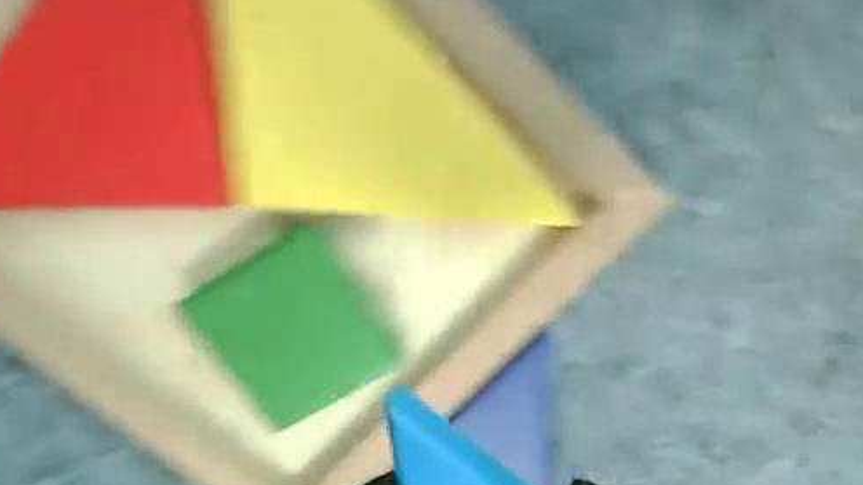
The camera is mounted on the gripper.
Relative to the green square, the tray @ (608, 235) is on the right in the image.
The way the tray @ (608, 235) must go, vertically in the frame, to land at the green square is down.
